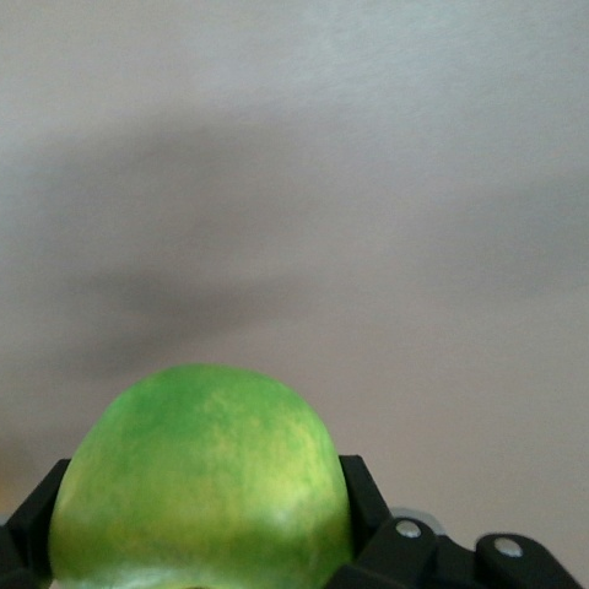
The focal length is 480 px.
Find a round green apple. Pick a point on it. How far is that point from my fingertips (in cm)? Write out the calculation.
Where the fingertips would meet: at (211, 469), depth ≈ 16.4 cm
Round green apple: at (205, 481), depth ≈ 10.8 cm
Forward = object depth - fingertip depth = 10.8 - 16.4 = -5.6 cm
Right of the fingertips ≈ 0.2 cm
Down from the fingertips ≈ -1.8 cm
Distance = √(forward² + right² + down²) = √((-5.6)² + 0.2² + (-1.8)²) = 5.9 cm
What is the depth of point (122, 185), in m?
0.323
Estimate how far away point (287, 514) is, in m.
0.109
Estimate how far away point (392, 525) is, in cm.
10.8
